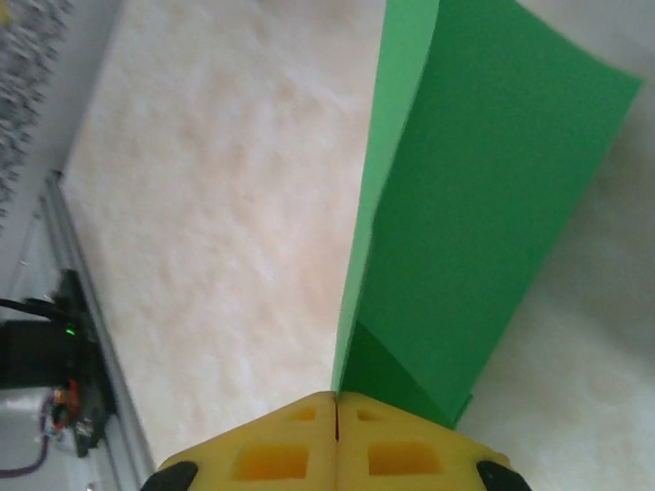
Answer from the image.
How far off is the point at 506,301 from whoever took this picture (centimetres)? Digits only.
13

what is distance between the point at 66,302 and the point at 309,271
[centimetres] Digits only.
35

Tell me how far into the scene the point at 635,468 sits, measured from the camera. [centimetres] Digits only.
12

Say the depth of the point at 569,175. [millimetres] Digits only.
127

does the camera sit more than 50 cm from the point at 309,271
nope

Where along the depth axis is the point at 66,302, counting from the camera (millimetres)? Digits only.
454

